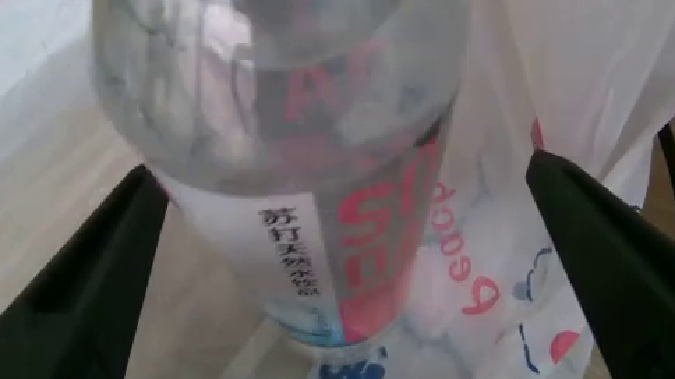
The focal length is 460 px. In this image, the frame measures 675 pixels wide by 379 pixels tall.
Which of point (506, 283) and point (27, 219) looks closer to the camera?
point (506, 283)

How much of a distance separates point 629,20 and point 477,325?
11.1cm

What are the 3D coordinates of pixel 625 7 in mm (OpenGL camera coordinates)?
(88, 56, -144)

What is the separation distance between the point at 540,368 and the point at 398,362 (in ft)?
0.18

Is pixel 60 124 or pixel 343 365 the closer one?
pixel 343 365

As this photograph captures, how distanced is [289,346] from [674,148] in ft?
0.71

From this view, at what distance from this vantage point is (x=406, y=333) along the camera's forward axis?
0.609 ft

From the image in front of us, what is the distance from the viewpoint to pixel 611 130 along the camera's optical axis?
154 millimetres

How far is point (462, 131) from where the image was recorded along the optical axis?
0.720ft

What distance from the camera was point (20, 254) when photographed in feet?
0.70

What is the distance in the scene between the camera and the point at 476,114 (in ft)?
0.70

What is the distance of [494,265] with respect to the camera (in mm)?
182

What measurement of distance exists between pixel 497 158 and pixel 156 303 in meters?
0.16

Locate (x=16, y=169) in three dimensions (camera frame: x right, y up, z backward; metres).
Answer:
(-0.171, 0.011, -0.234)

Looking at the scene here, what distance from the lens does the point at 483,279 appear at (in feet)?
0.60

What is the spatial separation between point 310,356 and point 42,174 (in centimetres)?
17.0

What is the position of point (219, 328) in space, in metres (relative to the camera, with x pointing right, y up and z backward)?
(-0.050, -0.059, -0.193)

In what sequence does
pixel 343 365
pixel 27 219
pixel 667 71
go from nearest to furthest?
pixel 667 71 → pixel 343 365 → pixel 27 219

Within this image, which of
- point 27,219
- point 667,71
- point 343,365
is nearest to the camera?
point 667,71

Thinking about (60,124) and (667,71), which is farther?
(60,124)

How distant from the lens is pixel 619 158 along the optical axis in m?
0.16

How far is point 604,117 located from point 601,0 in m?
0.04

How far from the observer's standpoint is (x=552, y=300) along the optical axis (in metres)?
0.15
